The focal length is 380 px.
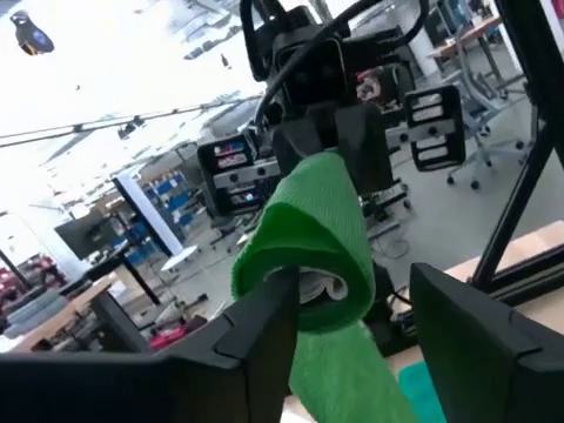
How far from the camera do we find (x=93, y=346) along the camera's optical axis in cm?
262.2

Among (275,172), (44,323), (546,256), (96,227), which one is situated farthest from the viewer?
(96,227)

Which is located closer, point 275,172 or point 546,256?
point 275,172

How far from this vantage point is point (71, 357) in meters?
0.037

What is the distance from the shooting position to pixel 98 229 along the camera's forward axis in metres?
4.401

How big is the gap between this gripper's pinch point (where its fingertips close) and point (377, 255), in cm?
295.4

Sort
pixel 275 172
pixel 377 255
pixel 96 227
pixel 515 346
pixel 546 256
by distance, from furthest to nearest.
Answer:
pixel 96 227
pixel 377 255
pixel 546 256
pixel 275 172
pixel 515 346

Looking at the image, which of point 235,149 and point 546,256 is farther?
point 546,256

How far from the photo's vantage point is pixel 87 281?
2.152 metres

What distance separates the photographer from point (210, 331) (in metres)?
0.068

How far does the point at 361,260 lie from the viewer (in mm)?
105

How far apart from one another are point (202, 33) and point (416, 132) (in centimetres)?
492.2

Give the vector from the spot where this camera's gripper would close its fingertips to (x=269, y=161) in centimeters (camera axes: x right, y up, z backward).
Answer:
(-3.0, 5.5, -16.0)

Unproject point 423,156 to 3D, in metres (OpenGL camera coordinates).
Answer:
(0.100, 0.038, -0.259)

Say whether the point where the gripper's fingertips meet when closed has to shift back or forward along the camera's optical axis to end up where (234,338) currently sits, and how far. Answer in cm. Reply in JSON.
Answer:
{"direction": "back", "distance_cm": 4.3}

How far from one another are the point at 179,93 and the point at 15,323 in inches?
150.09

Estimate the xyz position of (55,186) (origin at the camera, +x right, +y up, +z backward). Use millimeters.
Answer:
(-2454, 275, -4412)

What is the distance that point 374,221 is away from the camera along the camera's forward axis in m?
3.414

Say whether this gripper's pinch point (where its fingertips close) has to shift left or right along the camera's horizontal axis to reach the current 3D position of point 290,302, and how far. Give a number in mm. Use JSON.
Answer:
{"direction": "left", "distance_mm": 20}

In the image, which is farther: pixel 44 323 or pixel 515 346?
pixel 44 323

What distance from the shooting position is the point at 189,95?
197.26 inches

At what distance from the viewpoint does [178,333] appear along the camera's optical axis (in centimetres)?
266.6

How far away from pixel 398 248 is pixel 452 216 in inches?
18.84

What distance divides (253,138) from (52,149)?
190.84 inches

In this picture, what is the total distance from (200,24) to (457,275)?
4.682 meters

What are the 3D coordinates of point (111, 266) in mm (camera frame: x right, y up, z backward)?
(-1764, -571, -4148)

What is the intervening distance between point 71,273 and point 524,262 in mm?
4463
